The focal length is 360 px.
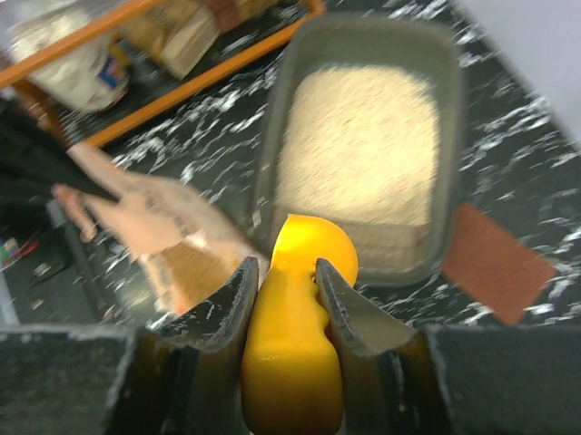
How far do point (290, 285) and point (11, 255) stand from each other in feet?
2.071

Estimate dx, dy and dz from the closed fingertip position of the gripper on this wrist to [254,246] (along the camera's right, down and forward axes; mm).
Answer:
(-49, 12, 307)

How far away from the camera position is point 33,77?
1.582 ft

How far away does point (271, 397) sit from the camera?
76 millimetres

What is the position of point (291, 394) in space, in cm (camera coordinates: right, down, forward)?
(0.0, 3.7, 7.5)

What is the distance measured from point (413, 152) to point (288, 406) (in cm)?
49.6

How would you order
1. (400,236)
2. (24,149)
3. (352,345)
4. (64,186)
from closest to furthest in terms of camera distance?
(352,345)
(24,149)
(64,186)
(400,236)

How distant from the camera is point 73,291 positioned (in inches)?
21.47

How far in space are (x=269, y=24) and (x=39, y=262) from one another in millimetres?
543

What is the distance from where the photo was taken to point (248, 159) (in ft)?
1.850

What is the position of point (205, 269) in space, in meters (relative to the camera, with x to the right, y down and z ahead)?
(-0.084, 0.046, 0.337)

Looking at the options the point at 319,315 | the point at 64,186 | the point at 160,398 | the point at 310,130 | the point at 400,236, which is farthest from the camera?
the point at 310,130

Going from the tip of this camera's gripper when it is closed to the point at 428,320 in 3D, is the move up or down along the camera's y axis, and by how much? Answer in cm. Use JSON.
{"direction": "down", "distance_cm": 11.7}

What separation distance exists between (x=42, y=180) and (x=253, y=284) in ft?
0.692

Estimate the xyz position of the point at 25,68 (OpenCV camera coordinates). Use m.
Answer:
(-0.345, -0.197, 0.452)

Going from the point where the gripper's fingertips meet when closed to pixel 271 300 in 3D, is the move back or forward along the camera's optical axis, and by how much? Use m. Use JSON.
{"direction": "back", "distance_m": 0.040}

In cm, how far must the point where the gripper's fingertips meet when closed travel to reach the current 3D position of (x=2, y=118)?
22.3

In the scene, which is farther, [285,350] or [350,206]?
[350,206]

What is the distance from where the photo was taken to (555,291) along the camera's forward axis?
476mm

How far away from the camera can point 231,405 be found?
0.241 ft

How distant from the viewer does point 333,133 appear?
20.85 inches

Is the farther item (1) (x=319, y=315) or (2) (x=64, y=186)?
(2) (x=64, y=186)

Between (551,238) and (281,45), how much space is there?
0.511 m

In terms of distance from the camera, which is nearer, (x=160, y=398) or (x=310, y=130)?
(x=160, y=398)

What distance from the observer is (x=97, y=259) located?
556 millimetres

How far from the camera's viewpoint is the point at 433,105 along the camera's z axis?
534 mm

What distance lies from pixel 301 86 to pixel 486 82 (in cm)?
28.8
